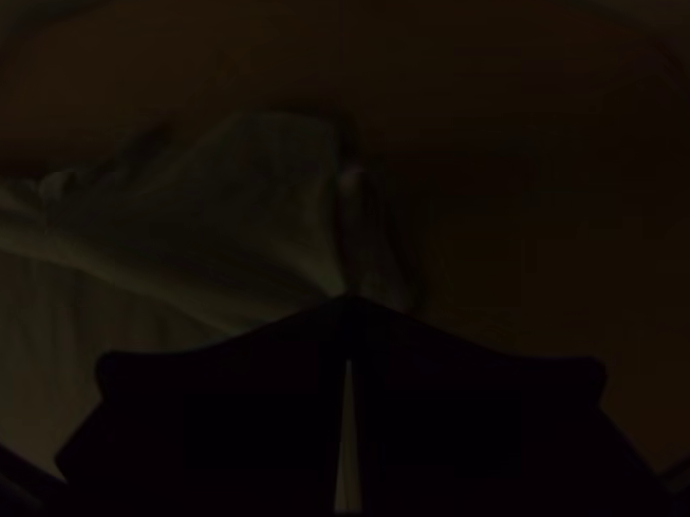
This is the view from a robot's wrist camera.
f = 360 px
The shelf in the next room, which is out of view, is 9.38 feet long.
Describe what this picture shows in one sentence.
A very dim view from above a dark gripper shows a crumpled, greyish cloth lying on a brown surface.
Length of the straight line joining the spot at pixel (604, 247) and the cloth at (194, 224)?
0.253 meters
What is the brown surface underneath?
A greyish cloth
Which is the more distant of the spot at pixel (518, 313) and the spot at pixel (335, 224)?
the spot at pixel (518, 313)
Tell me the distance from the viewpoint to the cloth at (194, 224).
0.175 meters
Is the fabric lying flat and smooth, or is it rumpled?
Rumpled
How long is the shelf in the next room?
9.38 feet
